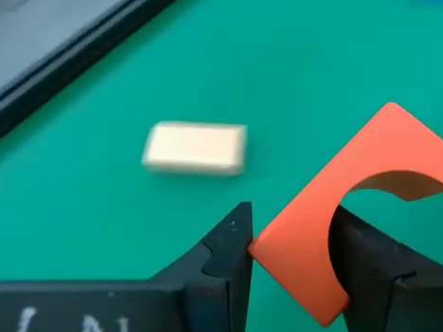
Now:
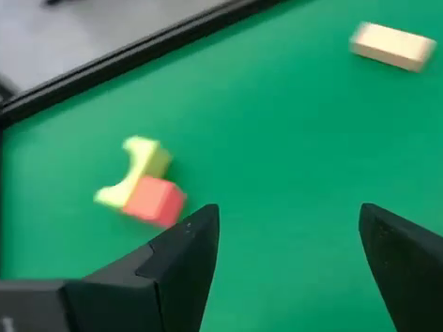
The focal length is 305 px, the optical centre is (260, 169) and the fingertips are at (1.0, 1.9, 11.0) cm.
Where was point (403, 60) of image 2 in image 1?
[217, 170]
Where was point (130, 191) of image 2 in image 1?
out of view
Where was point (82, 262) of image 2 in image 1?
out of view
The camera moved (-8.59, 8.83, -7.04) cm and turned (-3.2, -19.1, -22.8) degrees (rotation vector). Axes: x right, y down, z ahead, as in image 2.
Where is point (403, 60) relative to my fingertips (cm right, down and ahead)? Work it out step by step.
Match in image 1: (217, 170)
Lens distortion: small
Corrected for the turn = (217, 170) rotated by (3.2, 19.1, 22.8) degrees = (323, 157)
Disparity in y = 157 − 60 = 97 px
Pixels from centre = 157 − 169 = -12 px
Depth = (focal length × move down − pixels from centre × move ahead) / disparity = (305 × 8.83 − (-12) × (-7.04)) / 97 = (2693.15 − 84.48) / 97 = 2608.67 / 97 = 26.9 cm
Right of the camera ≈ 12.7 cm
Down from the camera ≈ -9.8 cm
From the fingertips = (right, down, depth) − fingertips = (12.7, -9.8, 26.9) − (1.0, 1.9, 11.0) = (11.7, -11.7, 15.9) cm
If I closed now, would that point be between the fingertips? no
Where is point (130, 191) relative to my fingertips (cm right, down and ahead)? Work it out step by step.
Match in image 1: out of view, so can't triangulate
Depth by eye ≈ 24.5 cm
Right of the camera = (x − centre x) × depth / focal length = (130 − 260) × 24.5 / 305 = -10.4 cm
Down from the camera = (y − centre y) × depth / focal length = (191 − 169) × 24.5 / 305 = 1.8 cm
From the fingertips = (right, down, depth) − fingertips = (-10.4, 1.8, 24.5) − (1.0, 1.9, 11.0) = (-11.4, -0.1, 13.5) cm
If I closed now, would that point be between the fingertips? no
